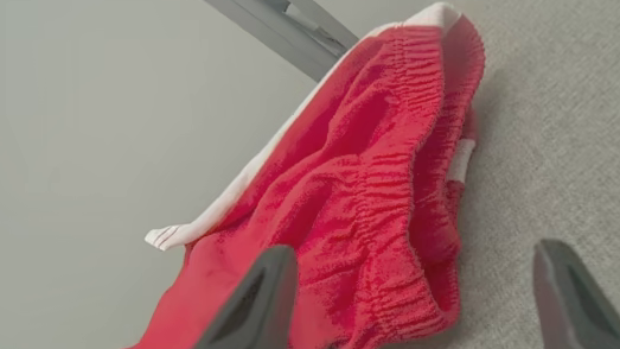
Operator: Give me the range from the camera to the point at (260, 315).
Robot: That's 90 mm.
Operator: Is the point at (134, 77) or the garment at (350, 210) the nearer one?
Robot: The garment at (350, 210), it seems.
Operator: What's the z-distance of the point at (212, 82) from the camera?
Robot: Estimated at 695 mm.
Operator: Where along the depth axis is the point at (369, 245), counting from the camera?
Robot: I'd estimate 177 mm.
